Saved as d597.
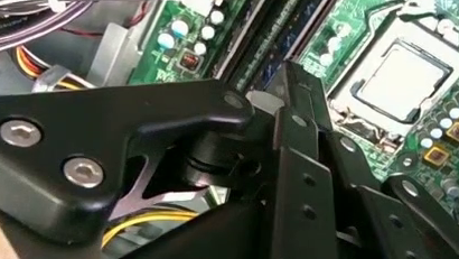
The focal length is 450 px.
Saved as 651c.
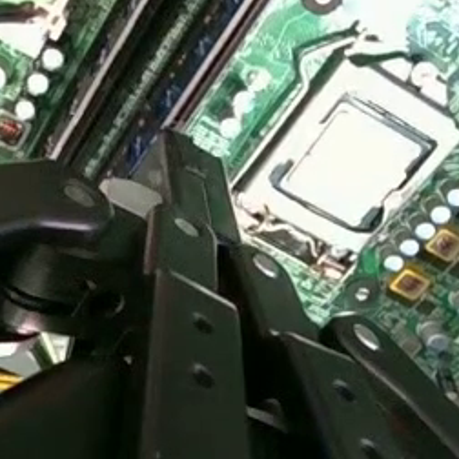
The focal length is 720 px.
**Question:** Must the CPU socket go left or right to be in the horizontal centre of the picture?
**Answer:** left

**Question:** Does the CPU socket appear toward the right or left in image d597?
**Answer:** right

